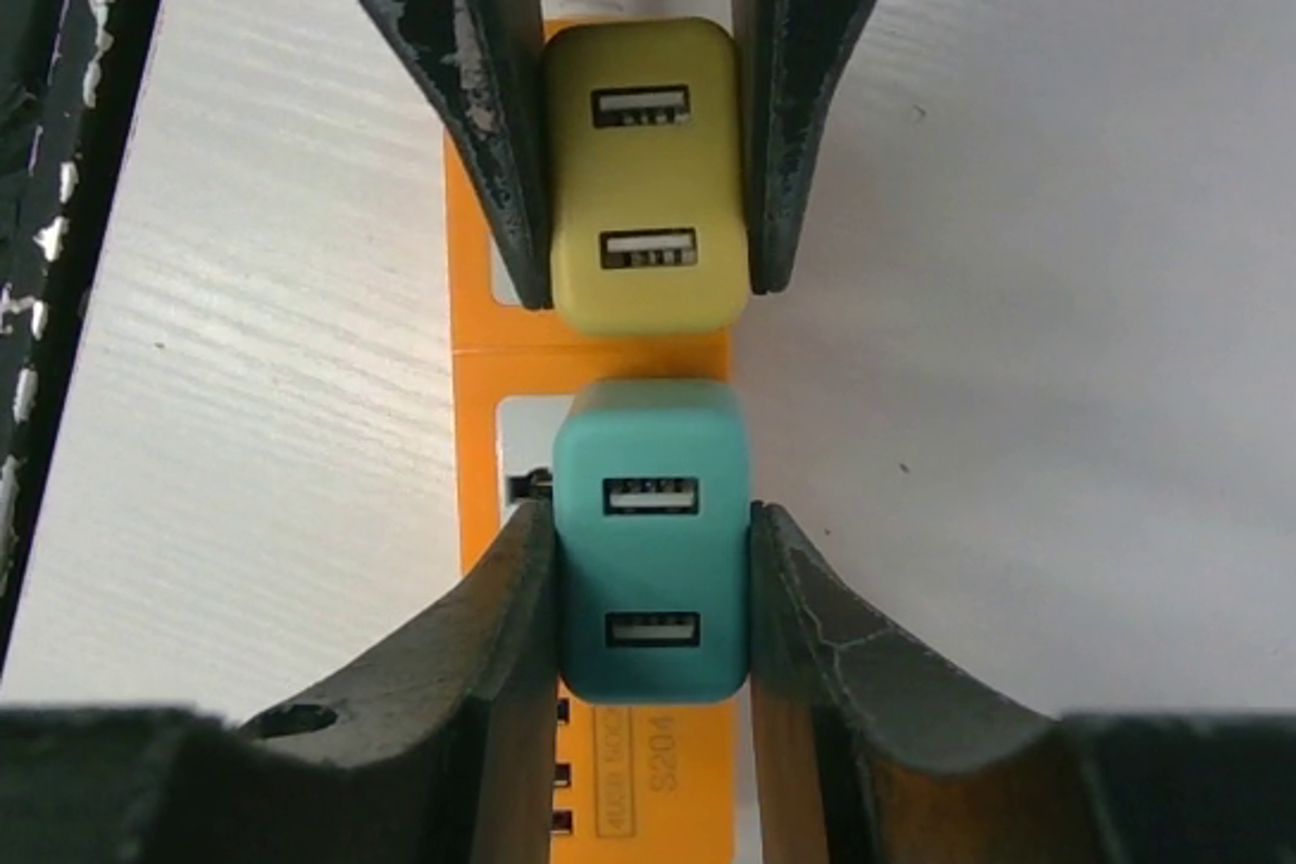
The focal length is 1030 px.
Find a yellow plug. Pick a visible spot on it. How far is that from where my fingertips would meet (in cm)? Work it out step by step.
Where the fingertips would meet: pixel (655, 522), depth ≈ 15.0 cm
Yellow plug: pixel (639, 74), depth ≈ 12.8 cm
Ahead = object depth − fingertip depth = 12.8 − 15.0 = -2.2 cm
Right of the fingertips ≈ -0.2 cm
Down from the fingertips ≈ -5.8 cm
Straight-line distance = √(ahead² + right² + down²) = √((-2.2)² + (-0.2)² + (-5.8)²) = 6.2 cm
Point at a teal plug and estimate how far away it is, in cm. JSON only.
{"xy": [653, 443], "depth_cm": 13.2}
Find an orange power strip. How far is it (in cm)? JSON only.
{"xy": [646, 758], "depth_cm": 18.6}
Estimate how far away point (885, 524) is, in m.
0.212
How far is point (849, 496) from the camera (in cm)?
21.1
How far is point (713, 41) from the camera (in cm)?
12.8
